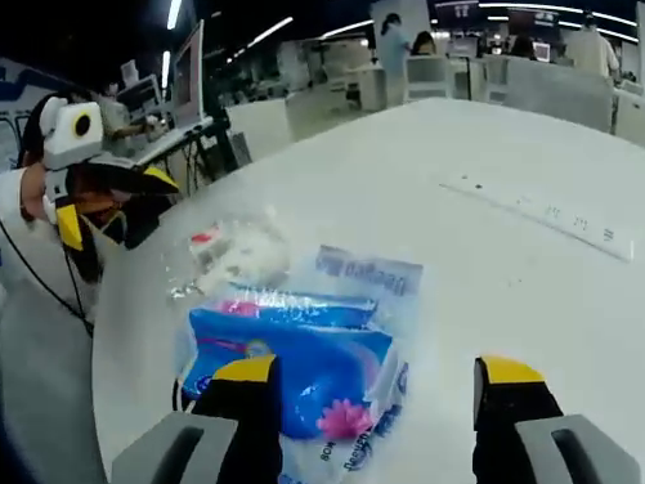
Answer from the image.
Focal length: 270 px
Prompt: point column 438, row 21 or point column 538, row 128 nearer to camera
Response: point column 538, row 128

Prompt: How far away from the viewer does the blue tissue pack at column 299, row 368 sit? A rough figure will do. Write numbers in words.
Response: sixteen centimetres

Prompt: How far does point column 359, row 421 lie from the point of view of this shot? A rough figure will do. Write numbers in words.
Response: thirteen centimetres

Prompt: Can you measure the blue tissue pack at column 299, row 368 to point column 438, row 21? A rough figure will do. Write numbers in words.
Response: three hundred eighty-two centimetres

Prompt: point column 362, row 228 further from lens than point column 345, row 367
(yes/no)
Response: yes

